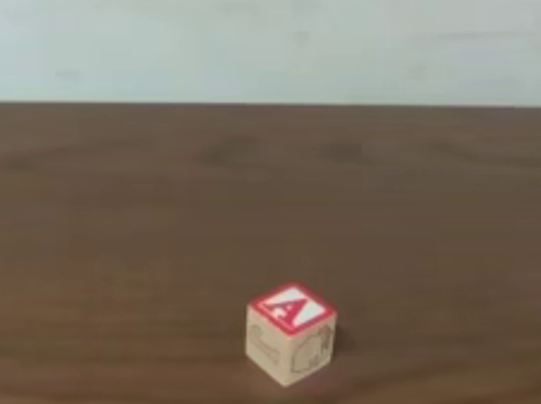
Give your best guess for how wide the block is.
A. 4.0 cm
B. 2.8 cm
A
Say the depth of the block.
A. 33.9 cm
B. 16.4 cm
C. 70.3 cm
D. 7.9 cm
A
